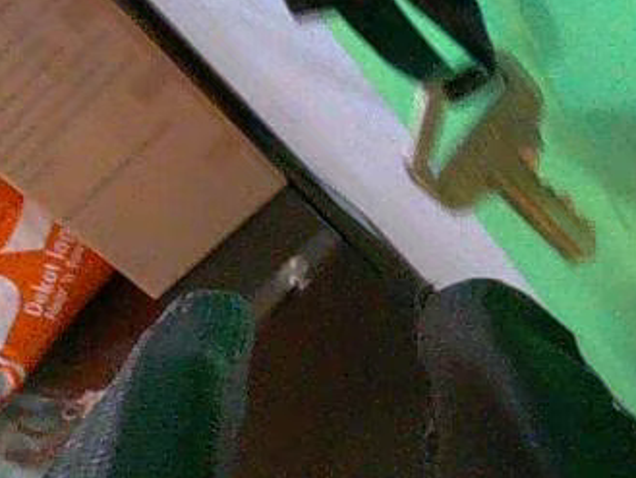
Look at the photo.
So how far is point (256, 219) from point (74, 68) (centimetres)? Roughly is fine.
19cm

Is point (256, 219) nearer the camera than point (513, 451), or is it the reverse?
point (513, 451)

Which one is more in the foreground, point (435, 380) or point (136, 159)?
point (435, 380)

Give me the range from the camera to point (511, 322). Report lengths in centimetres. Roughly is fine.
9cm

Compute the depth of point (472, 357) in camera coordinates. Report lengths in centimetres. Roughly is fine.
9cm

